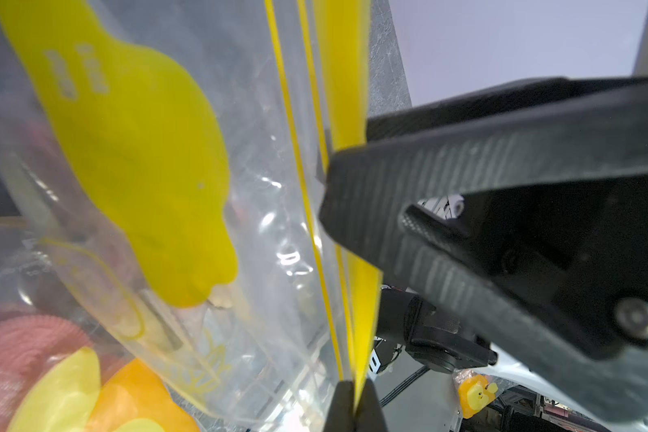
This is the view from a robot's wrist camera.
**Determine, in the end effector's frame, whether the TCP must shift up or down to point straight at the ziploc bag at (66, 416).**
The gripper should go down.

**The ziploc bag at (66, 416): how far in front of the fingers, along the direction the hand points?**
It's 0.5 inches.

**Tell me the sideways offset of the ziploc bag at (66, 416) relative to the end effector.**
Roughly 4.8 inches to the left.

